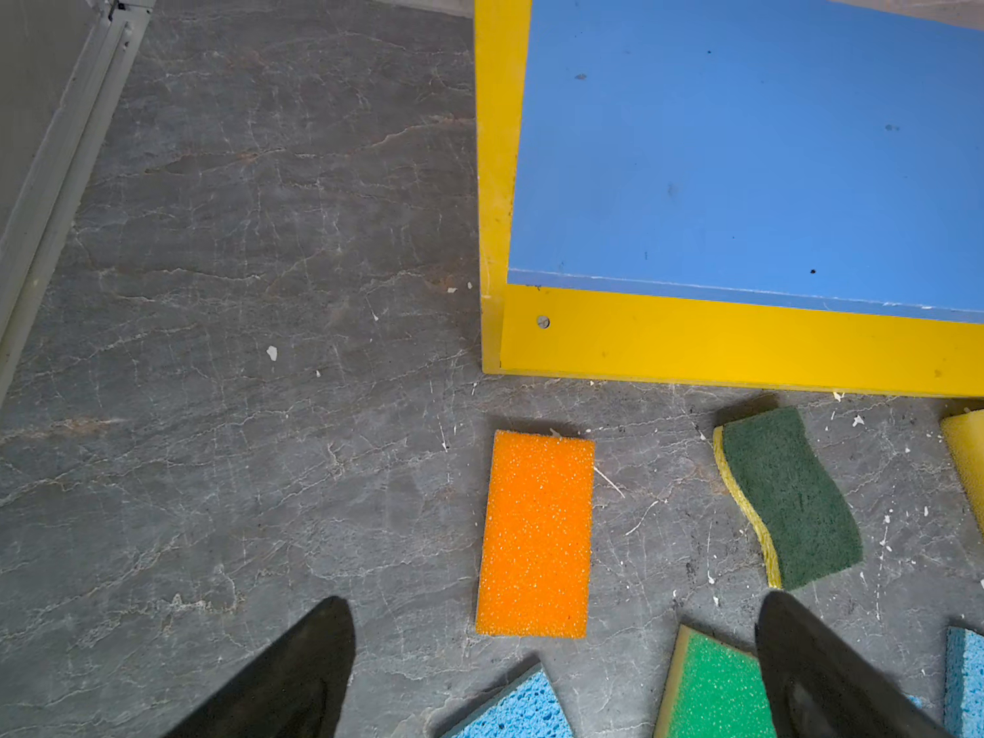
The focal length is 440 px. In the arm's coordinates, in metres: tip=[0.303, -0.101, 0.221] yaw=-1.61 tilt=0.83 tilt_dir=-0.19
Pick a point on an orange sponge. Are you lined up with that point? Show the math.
Orange sponge: at (535, 531)
Where the gripper would land if lowered vertically: (511, 576)
Error right in the image ≈ 0.015 m
Error up in the image ≈ 0.025 m
Image right, in the arm's axes = (cos(yaw), sin(yaw)) = (cos(-1.61), sin(-1.61)) = (-0.039, -0.999)
Image up, in the arm's axes = (-sin(yaw), cos(yaw)) = (0.999, -0.039)
Move = error right × image right + error up × image up = 0.015 × (-0.039, -0.999) + 0.025 × (0.999, -0.039) = (0.024, -0.016) m
Target = tip + move = (0.303, -0.101) + (0.024, -0.016) = (0.327, -0.117) m
Distance to move = √(0.024² + (-0.016)²) = 0.029 m
Lined up (within 0.02 m)? 0.029 ≥ 0.02, so no
